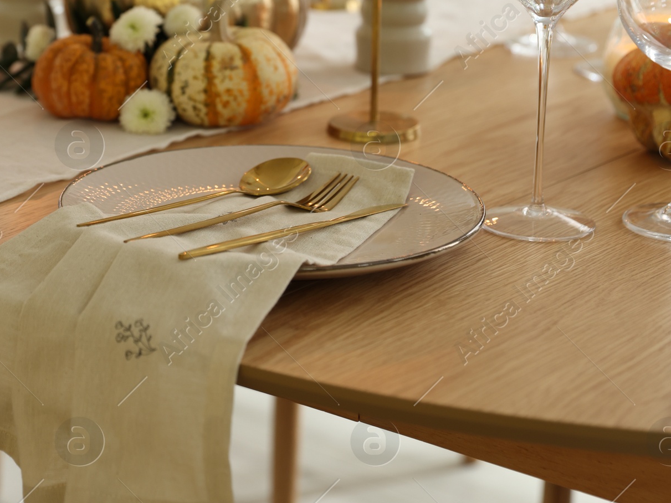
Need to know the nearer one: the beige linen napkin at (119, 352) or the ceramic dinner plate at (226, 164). the beige linen napkin
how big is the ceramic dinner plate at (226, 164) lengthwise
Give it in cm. 26.5 cm
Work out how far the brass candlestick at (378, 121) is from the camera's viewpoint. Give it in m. 1.543 m
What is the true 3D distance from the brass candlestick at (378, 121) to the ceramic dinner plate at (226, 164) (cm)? 18.5 cm
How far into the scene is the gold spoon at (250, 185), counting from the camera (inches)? 53.2 in
